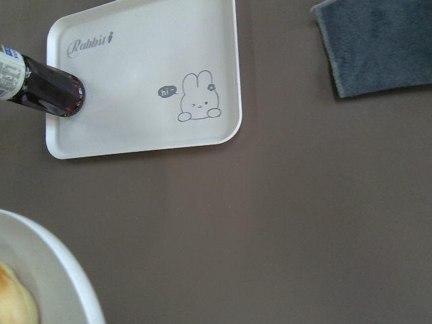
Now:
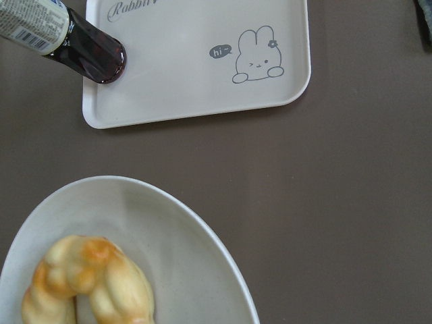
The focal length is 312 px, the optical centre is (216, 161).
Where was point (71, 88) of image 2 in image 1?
[35, 118]
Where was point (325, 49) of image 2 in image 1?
[254, 94]
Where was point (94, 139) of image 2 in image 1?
[57, 167]
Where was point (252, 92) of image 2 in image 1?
[194, 130]
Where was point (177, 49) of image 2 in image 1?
[130, 87]
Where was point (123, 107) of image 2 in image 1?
[83, 139]
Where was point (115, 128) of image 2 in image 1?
[76, 158]
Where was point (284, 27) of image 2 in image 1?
[221, 73]
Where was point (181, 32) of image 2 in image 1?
[133, 72]
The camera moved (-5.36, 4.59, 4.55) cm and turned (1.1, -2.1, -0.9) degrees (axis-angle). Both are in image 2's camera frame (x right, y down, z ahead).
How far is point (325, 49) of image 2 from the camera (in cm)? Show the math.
In image 1: (254, 94)
Lens distortion: small
With the camera's turn undone = (254, 94) rotated by (-1.1, 2.1, 0.9) degrees = (266, 101)
Disparity in x = 266 − 325 = -59 px
Pixels from centre = 266 − 216 = 50 px
Depth = (focal length × move right − pixels from centre × move ahead) / disparity = (312 × (-5.36) − 50 × 4.55) / (-59) = (-1672.32 − 227.5) / (-59) = -1899.82 / (-59) = 32.2 cm
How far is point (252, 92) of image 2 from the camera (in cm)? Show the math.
In image 1: (194, 130)
Lens distortion: small
With the camera's turn undone = (194, 130) rotated by (-1.1, 2.1, 0.9) degrees = (206, 136)
Disparity in x = 206 − 252 = -46 px
Pixels from centre = 206 − 216 = -10 px
Depth = (focal length × move right − pixels from centre × move ahead) / disparity = (312 × (-5.36) − (-10) × 4.55) / (-46) = (-1672.32 − (-45.5)) / (-46) = -1626.82 / (-46) = 35.4 cm
